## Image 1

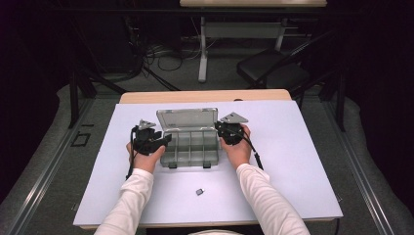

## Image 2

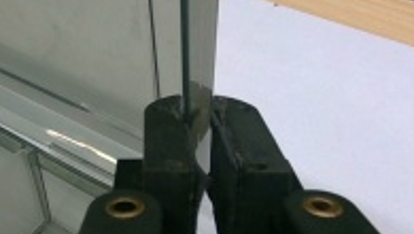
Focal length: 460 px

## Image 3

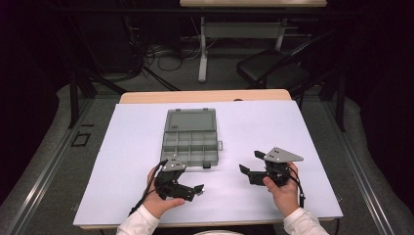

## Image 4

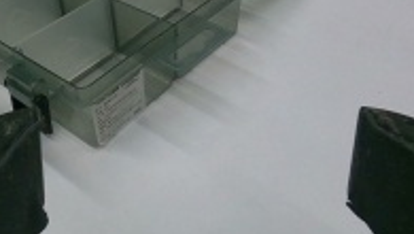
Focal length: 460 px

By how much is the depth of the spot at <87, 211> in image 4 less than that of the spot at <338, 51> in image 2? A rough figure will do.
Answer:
53 mm
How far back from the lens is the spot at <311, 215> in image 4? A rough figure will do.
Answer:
205 mm
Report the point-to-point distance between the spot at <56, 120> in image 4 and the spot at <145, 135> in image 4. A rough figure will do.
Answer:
46 mm
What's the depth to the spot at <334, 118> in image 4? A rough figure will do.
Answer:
246 mm
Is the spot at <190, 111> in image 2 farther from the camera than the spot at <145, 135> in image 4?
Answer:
no
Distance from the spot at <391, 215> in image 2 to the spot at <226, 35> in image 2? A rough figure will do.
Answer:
125 mm
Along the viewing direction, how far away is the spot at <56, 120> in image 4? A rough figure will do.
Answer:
230 mm
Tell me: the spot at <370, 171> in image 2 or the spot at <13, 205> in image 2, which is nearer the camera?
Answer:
the spot at <13, 205> in image 2
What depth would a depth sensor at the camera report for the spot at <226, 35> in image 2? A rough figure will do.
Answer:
256 mm
